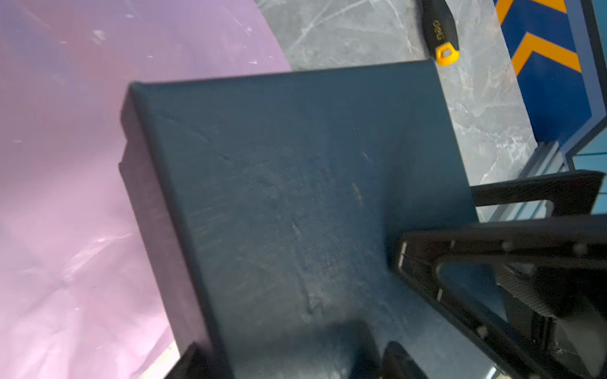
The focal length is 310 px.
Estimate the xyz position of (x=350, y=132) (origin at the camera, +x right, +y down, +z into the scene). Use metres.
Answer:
(0.016, -0.018, 0.106)

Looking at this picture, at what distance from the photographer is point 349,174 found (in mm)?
103

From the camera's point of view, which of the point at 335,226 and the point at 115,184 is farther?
the point at 115,184

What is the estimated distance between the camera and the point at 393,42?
1.041 feet

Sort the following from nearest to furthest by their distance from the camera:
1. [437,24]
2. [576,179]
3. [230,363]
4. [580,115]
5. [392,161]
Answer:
[230,363]
[392,161]
[576,179]
[437,24]
[580,115]

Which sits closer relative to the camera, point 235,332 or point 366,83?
point 235,332

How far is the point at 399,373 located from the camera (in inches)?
3.21

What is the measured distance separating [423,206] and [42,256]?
20.1 cm

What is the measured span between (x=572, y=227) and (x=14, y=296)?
0.244 metres

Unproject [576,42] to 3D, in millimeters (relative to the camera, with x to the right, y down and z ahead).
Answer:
(384, -194, 438)

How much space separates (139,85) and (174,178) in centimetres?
2.1

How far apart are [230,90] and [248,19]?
0.181 metres

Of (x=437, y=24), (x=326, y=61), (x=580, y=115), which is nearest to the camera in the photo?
(x=326, y=61)

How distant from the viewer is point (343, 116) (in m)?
0.105

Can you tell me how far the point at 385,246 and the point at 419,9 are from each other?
0.323 m

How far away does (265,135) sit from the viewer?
0.283 feet

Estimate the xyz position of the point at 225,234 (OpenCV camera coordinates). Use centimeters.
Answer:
(-2.0, 1.0, 7.6)

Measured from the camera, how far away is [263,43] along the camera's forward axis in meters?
0.240

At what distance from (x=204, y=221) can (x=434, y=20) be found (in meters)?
0.345

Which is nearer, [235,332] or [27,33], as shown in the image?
[235,332]

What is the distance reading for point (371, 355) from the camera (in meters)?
0.096

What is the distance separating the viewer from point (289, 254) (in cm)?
8.5

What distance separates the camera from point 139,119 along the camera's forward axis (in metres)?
0.069
